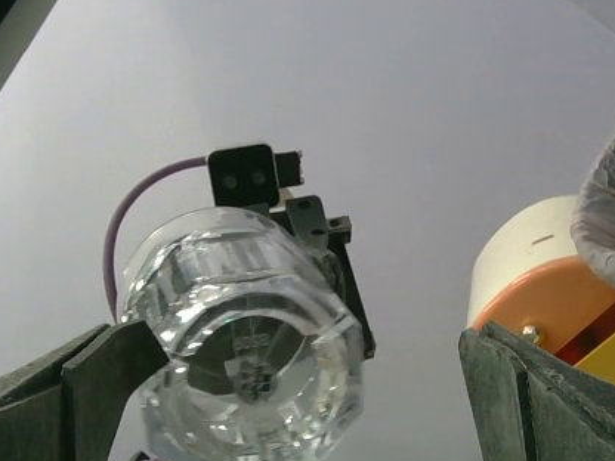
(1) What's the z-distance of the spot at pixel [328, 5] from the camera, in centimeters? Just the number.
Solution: 81.2
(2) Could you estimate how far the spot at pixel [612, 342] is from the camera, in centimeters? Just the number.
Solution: 48.7
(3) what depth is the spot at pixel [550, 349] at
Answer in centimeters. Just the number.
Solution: 55.3
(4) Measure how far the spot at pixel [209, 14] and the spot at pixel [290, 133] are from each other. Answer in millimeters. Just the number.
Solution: 197
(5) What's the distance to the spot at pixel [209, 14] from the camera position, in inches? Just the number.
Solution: 32.0
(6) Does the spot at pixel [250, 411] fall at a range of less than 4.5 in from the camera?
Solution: no
